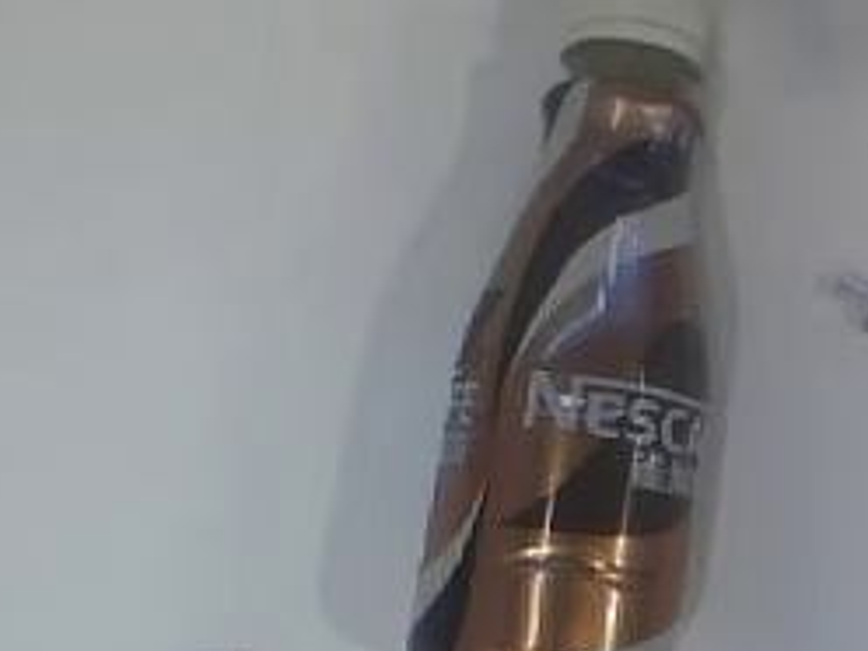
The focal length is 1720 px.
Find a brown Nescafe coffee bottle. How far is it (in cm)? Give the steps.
Pixel: (558, 554)
Endpoints: (469, 323), (707, 364)
Size in the image = √((707 - 469)² + (364 - 323)²) = 242 px
Actual size ≈ 5.2 cm
Distance from the camera = focal length · actual size / size in the image = 1720 · 5.2 / 242 = 37.0 cm
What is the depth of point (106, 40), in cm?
40.6
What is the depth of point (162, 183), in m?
0.404
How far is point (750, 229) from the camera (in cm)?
42.1
